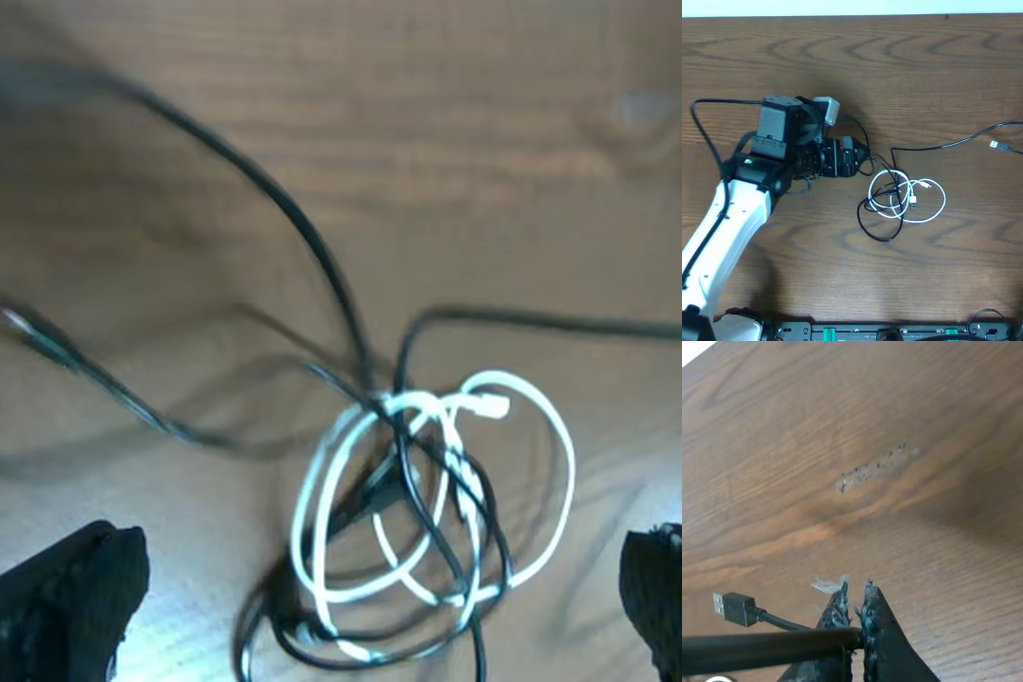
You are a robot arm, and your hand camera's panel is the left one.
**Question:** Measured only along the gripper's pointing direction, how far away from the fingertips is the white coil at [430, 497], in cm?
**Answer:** 15.2 centimetres forward.

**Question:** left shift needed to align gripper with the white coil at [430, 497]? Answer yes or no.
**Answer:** no

